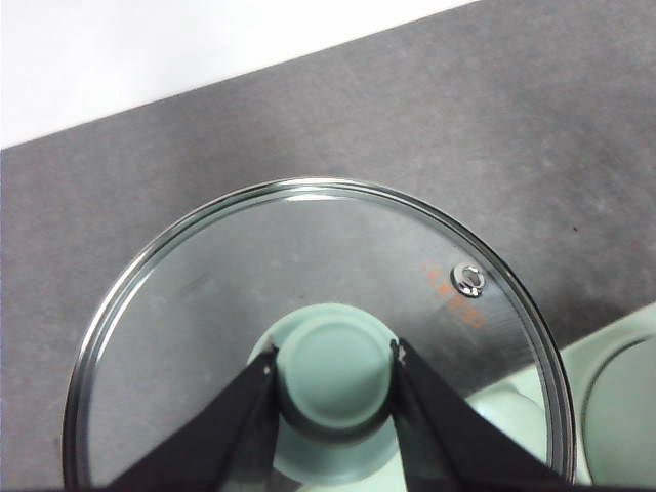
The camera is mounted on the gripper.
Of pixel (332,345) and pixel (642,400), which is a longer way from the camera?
pixel (642,400)

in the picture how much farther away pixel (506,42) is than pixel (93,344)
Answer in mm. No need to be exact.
371

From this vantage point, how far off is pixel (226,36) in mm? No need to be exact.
432

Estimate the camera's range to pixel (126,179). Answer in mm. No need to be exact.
426

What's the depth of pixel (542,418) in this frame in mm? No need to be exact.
234

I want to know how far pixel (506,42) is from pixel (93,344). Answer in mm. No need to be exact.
525

